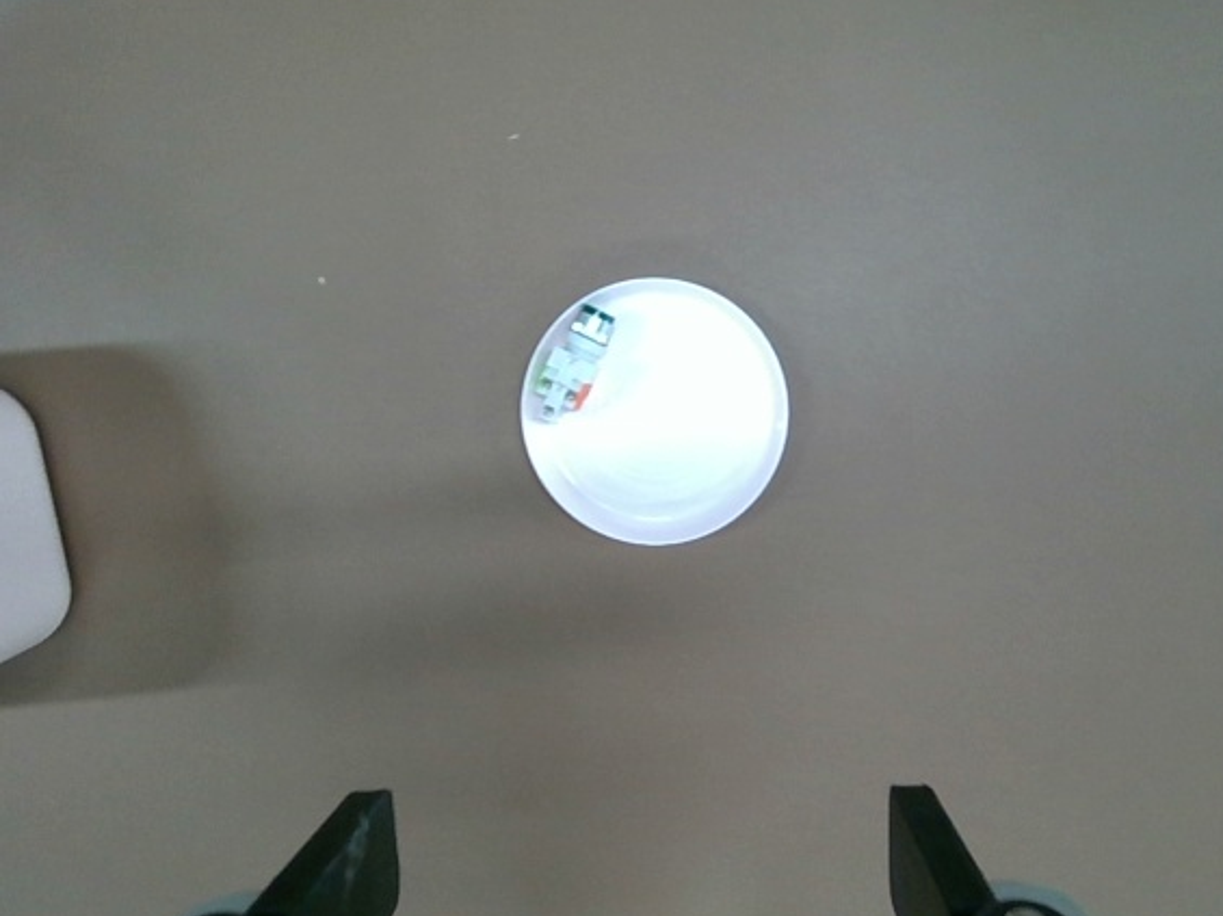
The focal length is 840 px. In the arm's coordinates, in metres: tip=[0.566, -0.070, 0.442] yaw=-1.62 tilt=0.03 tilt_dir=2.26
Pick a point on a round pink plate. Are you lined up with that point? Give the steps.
Round pink plate: at (693, 442)
Spot straight below the gripper: (692, 497)
Offset right in the image ≈ 0.002 m
Offset up in the image ≈ 0.038 m
Image right, in the arm's axes = (cos(yaw), sin(yaw)) = (cos(-1.62), sin(-1.62)) = (-0.049, -0.999)
Image up, in the arm's axes = (-sin(yaw), cos(yaw)) = (0.999, -0.049)
Move = offset right × image right + offset up × image up = 0.002 × (-0.049, -0.999) + 0.038 × (0.999, -0.049) = (0.038, -0.004) m
New position = tip + move = (0.566, -0.070) + (0.038, -0.004) = (0.604, -0.074) m
Length of the move = √(0.038² + (-0.004)²) = 0.038 m
Lined up (within 0.02 m)? 0.038 ≥ 0.02, so no
